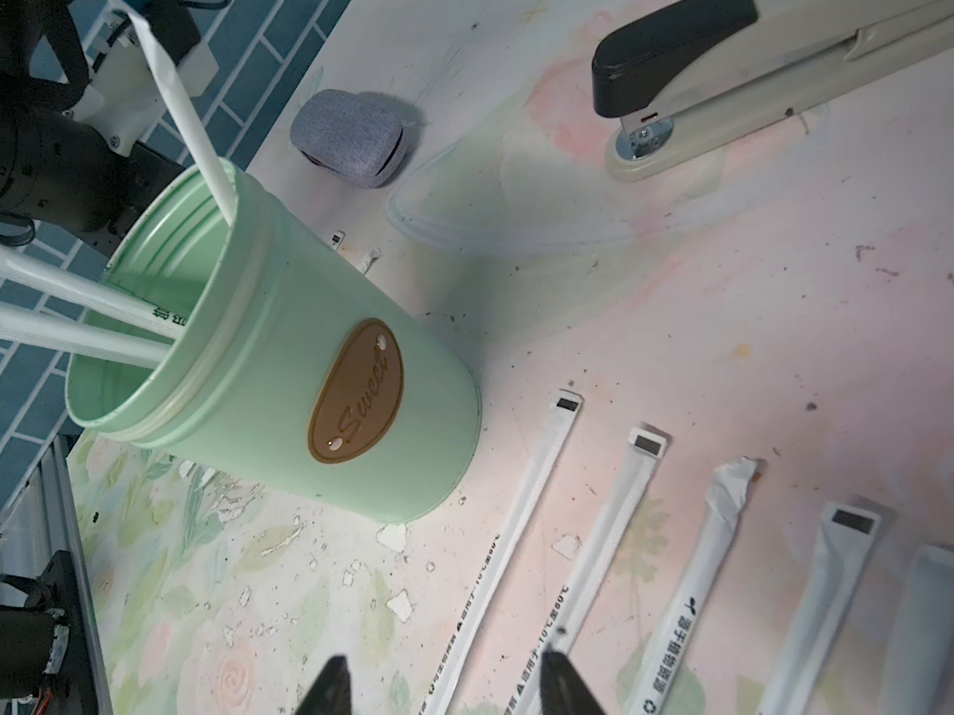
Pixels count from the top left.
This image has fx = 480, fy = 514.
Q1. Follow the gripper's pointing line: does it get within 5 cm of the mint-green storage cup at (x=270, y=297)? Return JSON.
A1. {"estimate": false}

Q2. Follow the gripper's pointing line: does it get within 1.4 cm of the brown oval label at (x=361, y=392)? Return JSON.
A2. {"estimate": false}

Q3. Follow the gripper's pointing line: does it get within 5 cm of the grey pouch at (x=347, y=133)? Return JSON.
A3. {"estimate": false}

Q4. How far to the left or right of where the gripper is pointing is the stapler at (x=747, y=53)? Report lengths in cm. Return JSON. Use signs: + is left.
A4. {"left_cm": -13.3}

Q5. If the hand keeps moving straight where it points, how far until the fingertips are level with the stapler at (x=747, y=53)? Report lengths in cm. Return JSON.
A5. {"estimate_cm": 18.5}

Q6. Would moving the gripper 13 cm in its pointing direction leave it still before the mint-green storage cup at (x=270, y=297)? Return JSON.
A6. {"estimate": false}

